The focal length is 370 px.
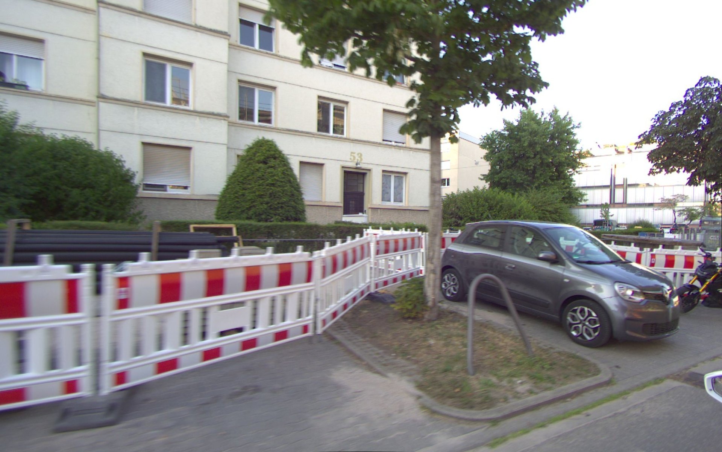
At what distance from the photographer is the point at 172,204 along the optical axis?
44.2 ft

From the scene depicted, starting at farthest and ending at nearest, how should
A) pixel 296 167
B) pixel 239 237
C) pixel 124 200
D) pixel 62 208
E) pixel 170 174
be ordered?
pixel 296 167, pixel 170 174, pixel 124 200, pixel 62 208, pixel 239 237

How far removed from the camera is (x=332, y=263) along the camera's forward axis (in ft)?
16.3

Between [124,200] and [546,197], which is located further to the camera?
[546,197]

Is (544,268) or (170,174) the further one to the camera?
(170,174)

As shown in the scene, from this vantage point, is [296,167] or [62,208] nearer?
[62,208]

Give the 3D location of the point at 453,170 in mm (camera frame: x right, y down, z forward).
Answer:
(14232, -8824, 58729)

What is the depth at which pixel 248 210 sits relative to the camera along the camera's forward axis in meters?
10.3

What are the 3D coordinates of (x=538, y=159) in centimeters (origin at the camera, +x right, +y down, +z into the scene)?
(1426, -539, 3017)

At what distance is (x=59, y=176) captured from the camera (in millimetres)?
9416

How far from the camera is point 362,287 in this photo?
628cm

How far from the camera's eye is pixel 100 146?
12.4 meters

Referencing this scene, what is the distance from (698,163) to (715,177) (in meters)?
0.91

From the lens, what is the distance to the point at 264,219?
9.24 metres

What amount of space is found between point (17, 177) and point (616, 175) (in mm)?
89529

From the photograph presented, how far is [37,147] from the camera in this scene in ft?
31.9

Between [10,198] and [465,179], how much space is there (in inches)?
2311

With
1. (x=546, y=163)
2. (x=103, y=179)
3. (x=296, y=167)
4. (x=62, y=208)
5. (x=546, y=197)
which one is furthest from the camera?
(x=546, y=163)

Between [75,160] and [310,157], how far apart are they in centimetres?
883

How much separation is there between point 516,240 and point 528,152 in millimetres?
25829

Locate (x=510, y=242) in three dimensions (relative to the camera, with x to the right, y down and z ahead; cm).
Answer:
(239, 22, 601)

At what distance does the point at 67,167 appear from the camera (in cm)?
966

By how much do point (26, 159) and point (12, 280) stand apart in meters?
8.42
